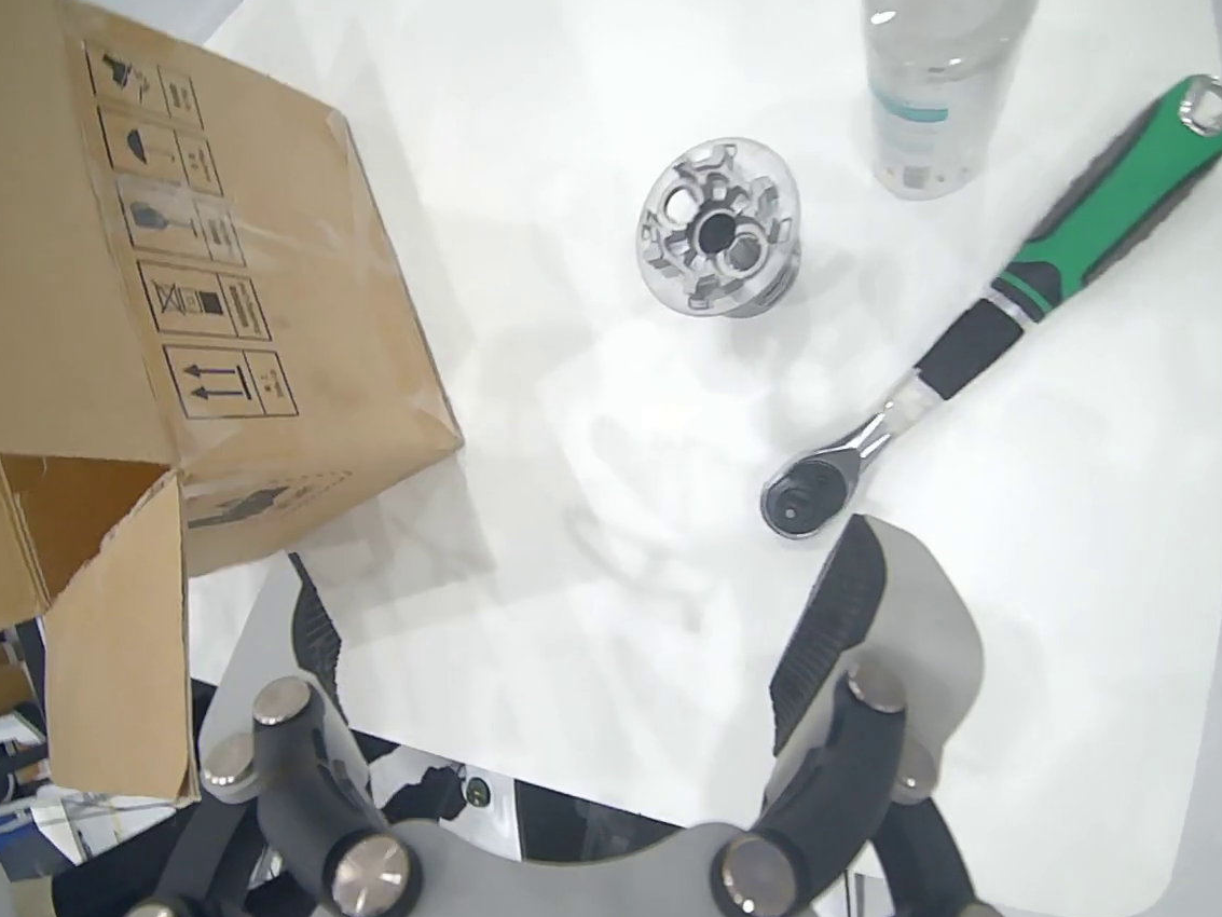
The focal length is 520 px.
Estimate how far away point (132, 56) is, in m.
0.213
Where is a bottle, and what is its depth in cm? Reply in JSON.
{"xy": [949, 1], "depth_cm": 9.5}
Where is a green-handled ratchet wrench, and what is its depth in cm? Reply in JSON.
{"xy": [1074, 255], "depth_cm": 15.2}
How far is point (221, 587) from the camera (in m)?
0.556
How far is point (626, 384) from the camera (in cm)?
26.9
